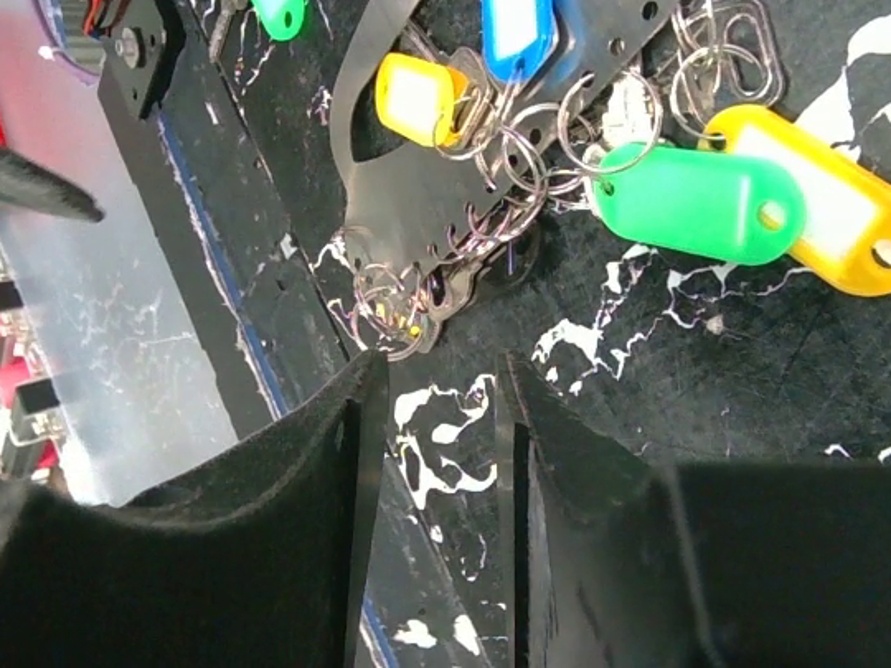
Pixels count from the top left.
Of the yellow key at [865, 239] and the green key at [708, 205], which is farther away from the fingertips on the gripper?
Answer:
The yellow key
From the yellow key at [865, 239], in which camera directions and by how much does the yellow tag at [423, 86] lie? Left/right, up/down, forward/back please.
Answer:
0.09 m to the left, 0.05 m up, 0.07 m forward
